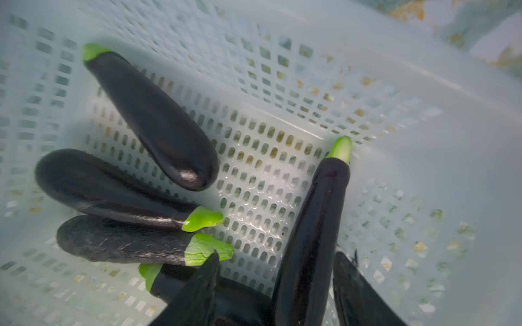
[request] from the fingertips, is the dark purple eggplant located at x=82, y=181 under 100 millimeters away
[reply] no
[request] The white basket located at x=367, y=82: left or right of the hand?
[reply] right
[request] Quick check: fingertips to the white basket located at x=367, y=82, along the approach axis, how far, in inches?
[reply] 1.4
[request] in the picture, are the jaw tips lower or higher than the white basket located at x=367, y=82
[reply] lower
